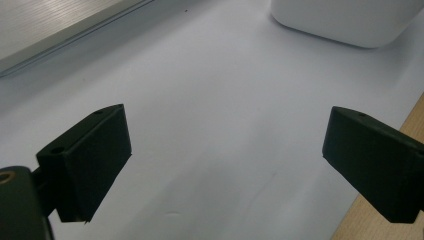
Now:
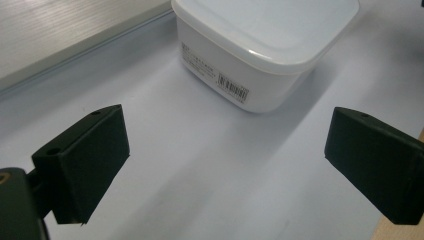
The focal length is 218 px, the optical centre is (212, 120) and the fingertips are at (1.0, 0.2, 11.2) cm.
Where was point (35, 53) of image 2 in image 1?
[41, 33]
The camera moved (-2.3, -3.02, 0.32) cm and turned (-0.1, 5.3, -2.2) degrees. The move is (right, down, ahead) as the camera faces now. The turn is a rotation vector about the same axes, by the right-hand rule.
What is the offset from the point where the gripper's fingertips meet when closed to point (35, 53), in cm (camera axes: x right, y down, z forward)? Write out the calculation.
Match in image 1: (41, 33)
Lens distortion: small
Corrected for the turn = (41, 33) rotated by (0.1, -5.3, 2.2) degrees = (10, 18)
Parallax in y = 18 - 53 = -35 px
Pixels from centre = 18 - 120 = -102 px
Depth = (focal length * move down - pixels from centre * move ahead) / parallax = (218 * (-3.02) - (-102) * 0.32) / (-35) = (-658.36 - (-32.64)) / (-35) = -625.72 / (-35) = 17.9 cm
Right of the camera: about -14.7 cm
Down from the camera: about -5.5 cm
Offset = (right, down, depth) - fingertips = (-14.7, -5.5, 17.9) - (1.0, 0.2, 11.2) = (-15.7, -5.7, 6.7) cm
Is that point where the fingertips would close? no
